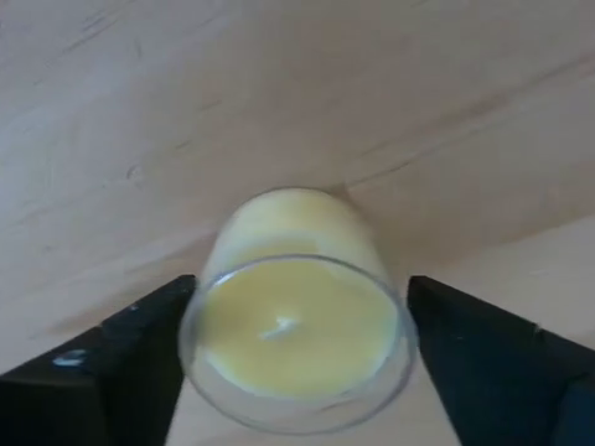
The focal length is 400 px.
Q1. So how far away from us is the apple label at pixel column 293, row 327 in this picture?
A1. Around 3.6in.

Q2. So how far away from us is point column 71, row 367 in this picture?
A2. Around 2.3in.

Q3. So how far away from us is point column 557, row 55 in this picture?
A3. Around 4.1in.

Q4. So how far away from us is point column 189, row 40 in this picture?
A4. Around 3.9in.

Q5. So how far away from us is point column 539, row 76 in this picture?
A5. Around 4.1in.

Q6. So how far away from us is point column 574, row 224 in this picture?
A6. Around 4.8in.

